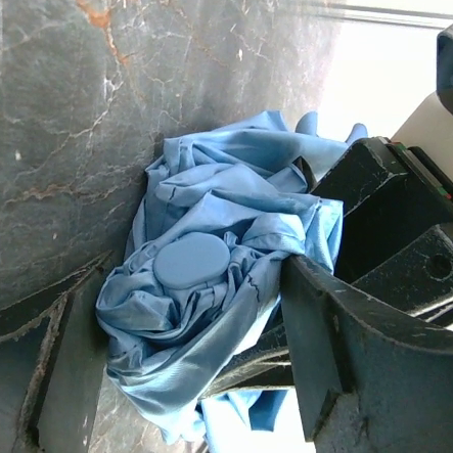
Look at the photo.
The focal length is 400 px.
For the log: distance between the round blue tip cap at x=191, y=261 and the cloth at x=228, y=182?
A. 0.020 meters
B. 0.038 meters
B
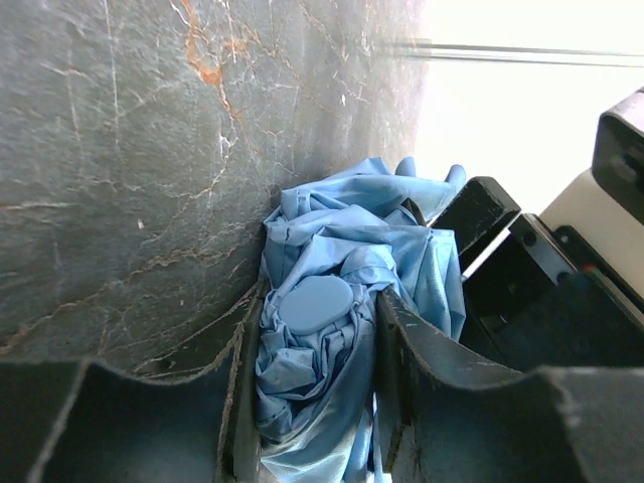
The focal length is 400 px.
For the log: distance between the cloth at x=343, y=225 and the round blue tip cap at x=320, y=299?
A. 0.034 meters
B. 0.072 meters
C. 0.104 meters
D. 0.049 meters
A
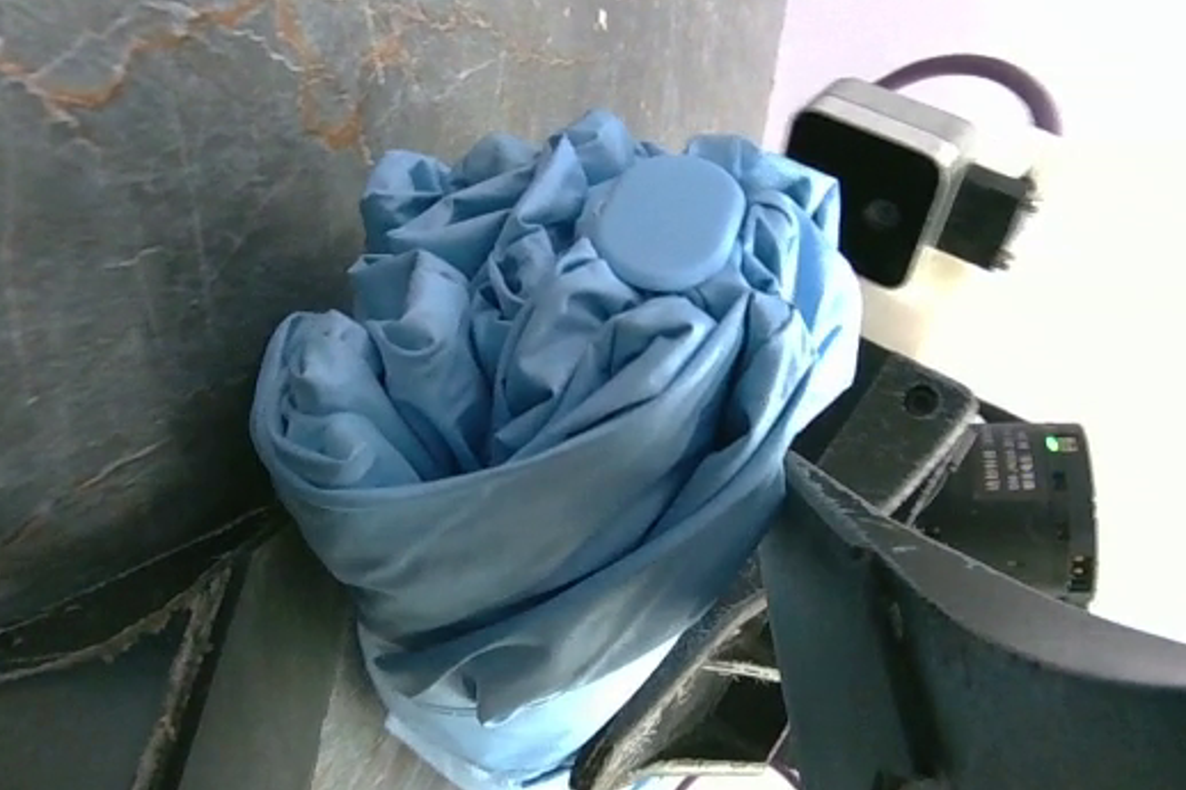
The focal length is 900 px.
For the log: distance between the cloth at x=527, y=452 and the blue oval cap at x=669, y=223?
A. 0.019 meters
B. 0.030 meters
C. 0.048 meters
B
